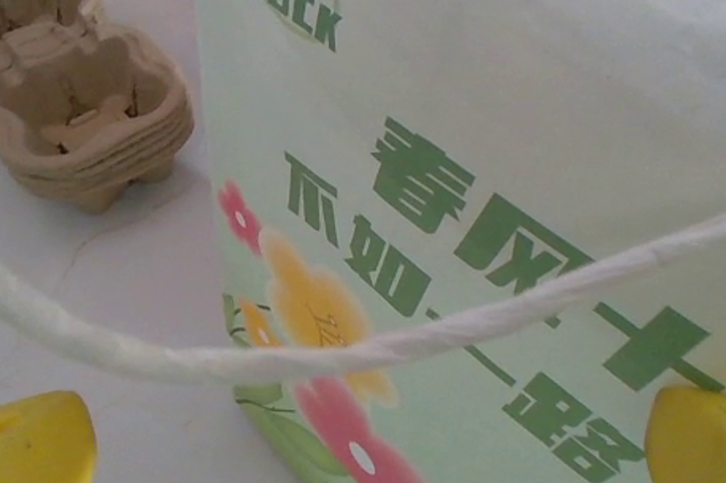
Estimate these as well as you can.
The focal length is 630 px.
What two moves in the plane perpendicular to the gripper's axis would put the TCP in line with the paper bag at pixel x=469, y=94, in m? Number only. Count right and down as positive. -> (0.015, -0.043)
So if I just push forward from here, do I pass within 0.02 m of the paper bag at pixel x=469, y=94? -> No
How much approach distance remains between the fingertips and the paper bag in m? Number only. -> 0.025
